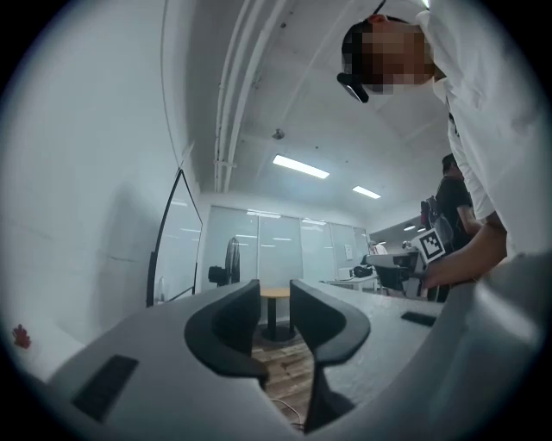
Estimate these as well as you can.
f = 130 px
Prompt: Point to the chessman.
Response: Not in this picture.

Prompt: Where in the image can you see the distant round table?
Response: (274, 296)

